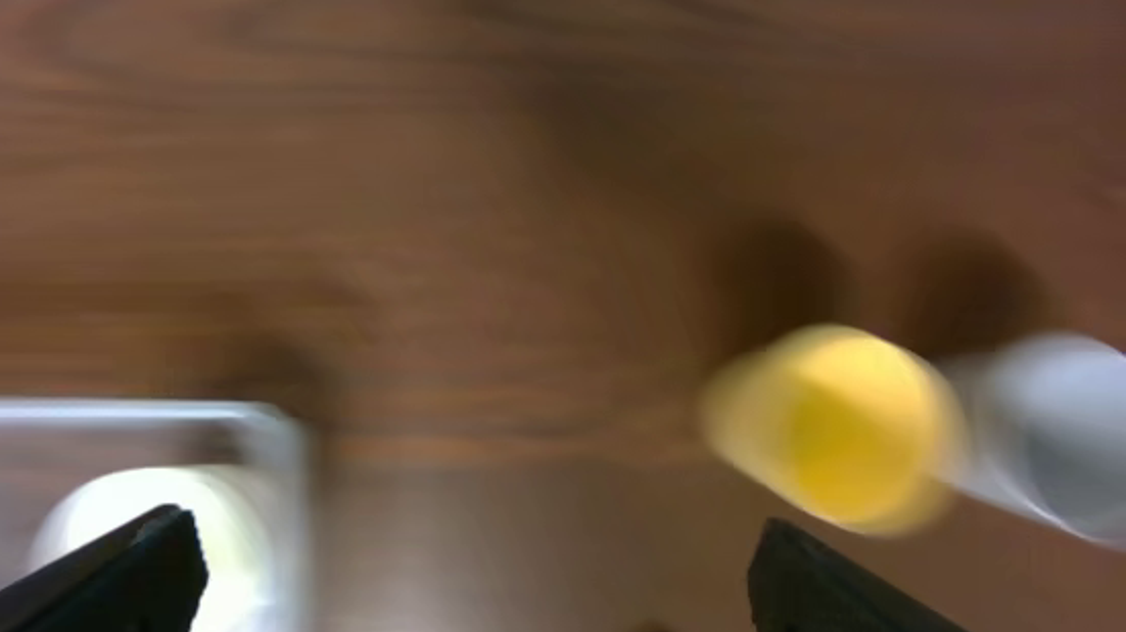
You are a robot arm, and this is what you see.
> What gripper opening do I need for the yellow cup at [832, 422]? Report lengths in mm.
74 millimeters
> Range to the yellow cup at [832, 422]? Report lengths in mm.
277 millimeters
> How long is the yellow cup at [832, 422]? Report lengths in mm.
104 millimeters
